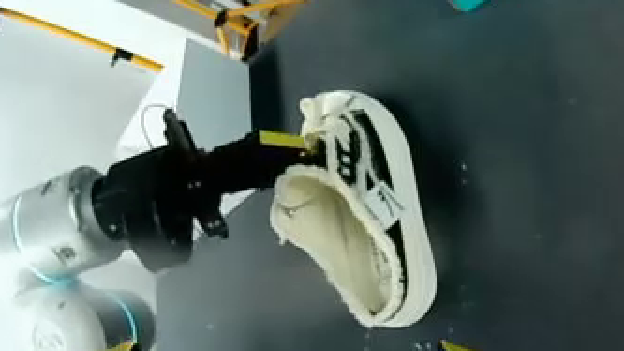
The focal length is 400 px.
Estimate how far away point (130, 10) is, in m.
1.933
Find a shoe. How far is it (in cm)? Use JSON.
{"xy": [355, 209], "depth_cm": 31.2}
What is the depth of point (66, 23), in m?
1.743
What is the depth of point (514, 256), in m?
0.271
